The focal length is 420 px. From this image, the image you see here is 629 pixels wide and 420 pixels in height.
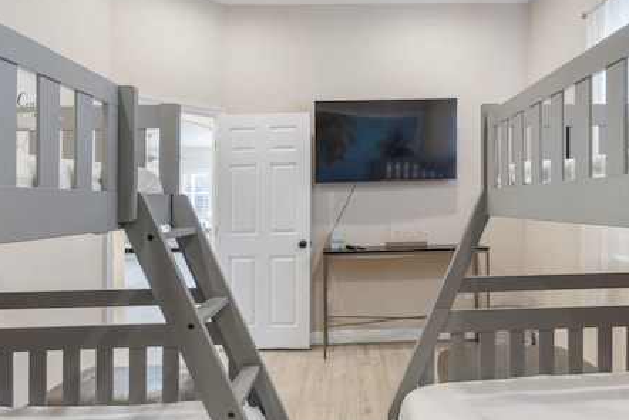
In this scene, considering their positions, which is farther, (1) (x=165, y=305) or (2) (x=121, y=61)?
(2) (x=121, y=61)

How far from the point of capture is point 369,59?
3.53m

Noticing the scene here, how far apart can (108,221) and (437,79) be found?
9.70 feet

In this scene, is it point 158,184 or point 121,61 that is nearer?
point 158,184

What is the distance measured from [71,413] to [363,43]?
3.15m

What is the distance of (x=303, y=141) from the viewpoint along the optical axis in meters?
3.42

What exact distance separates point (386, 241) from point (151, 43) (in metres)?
2.39

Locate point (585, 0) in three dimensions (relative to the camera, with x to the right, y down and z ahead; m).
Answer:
(1.77, -1.36, 2.53)

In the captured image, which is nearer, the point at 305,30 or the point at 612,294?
the point at 612,294

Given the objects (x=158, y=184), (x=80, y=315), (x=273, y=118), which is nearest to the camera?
(x=158, y=184)

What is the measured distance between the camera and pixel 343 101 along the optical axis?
11.2 ft

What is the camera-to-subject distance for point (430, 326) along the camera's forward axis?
1634 mm

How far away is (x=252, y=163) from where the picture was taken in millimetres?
3491

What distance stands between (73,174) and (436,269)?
9.56 ft

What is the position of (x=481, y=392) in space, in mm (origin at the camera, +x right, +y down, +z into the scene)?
(571, 615, 1406)

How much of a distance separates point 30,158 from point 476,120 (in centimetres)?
317

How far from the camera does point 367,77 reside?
11.6 ft

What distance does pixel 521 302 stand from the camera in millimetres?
3378

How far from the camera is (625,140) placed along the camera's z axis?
0.84m

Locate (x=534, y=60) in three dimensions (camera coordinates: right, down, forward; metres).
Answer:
(1.81, -1.23, 3.27)

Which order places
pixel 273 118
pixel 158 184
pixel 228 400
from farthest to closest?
1. pixel 273 118
2. pixel 158 184
3. pixel 228 400

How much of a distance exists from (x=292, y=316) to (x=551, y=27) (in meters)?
3.01

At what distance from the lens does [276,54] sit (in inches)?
141
